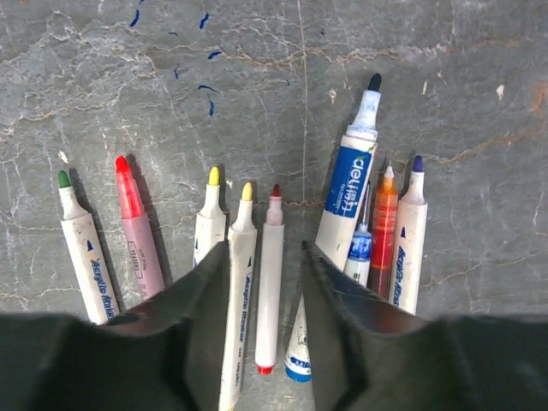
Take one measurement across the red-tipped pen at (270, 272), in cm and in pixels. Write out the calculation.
True size ≈ 9.0 cm
Opposite edges: (264, 374), (276, 184)
Apparent size = √((276 − 264)² + (374 − 184)²) = 190 px
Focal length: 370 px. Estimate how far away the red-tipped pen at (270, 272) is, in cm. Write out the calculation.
Depth = focal length × true size / apparent size = 370 × 9.0 / 190 = 17.5 cm
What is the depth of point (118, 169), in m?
0.155
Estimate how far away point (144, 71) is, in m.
0.153
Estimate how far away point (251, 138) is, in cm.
15.9
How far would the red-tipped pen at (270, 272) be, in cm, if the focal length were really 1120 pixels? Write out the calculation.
Depth = focal length × true size / apparent size = 1120 × 9.0 / 190 = 53.1 cm
